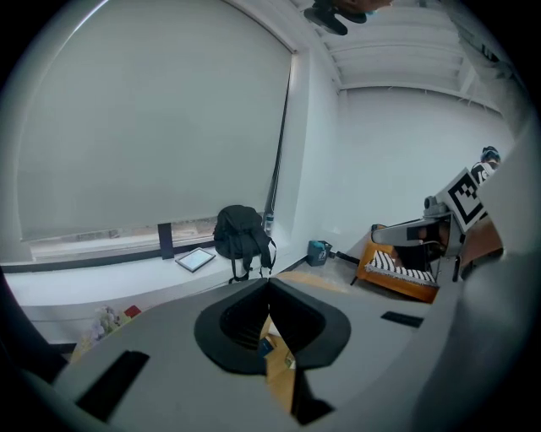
**Question:** What's the distance to the surface at 336,266 from the camera position? Report lengths in m. Reply in plain English.
**Answer:** That's 1.50 metres.

**Question:** Give the depth of the surface at 236,249 relative to the camera. Report lengths in m. Reply in plain English.
**Answer:** About 0.73 metres.

**Question:** Camera-to-surface at 321,262 range? Report lengths in m. Reply in plain English.
**Answer:** 1.48 metres, roughly.

**Question:** If I'm looking through this camera, how far away is the surface at 374,166? Report lengths in m. Reply in plain English.
**Answer:** I'd estimate 1.33 metres.

**Question:** closer one? the surface at 203,168 / the surface at 160,272
Reply in plain English.
**Answer:** The closer one is the surface at 160,272.

**Question:** The surface at 336,142 is how far from the camera? Report lengths in m. Reply in plain English.
**Answer:** Roughly 1.53 metres from the viewpoint.

**Question:** I'd like to know the distance between the surface at 236,249 and the surface at 321,262. Report lengths in m. Reply in plain English.
**Answer:** Roughly 1.22 metres in a straight line.

